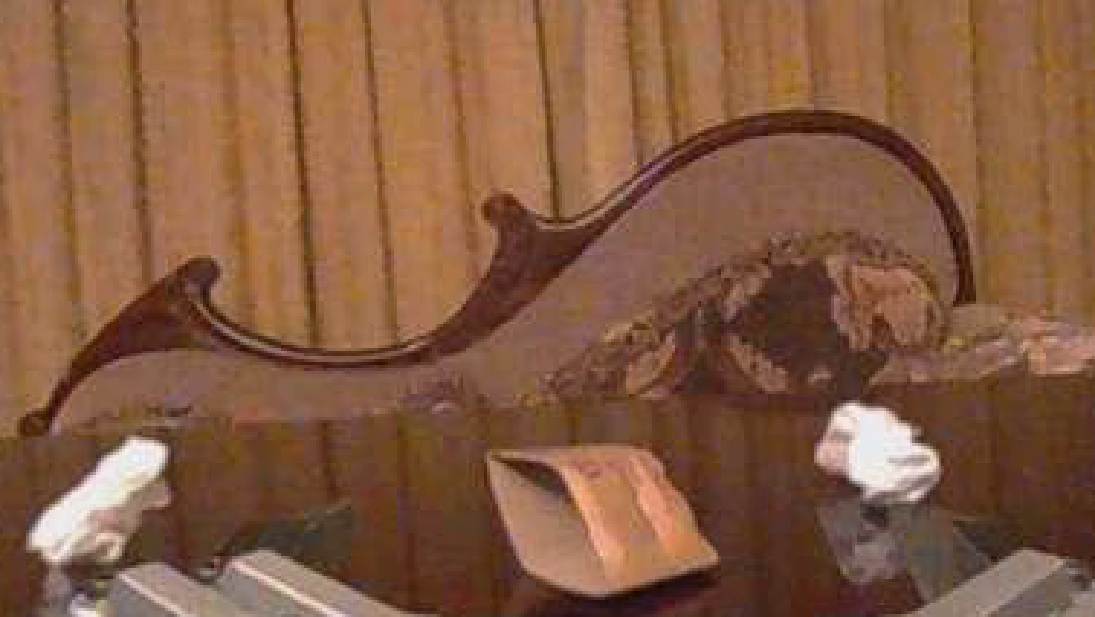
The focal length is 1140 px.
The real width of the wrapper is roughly 8.1 cm.
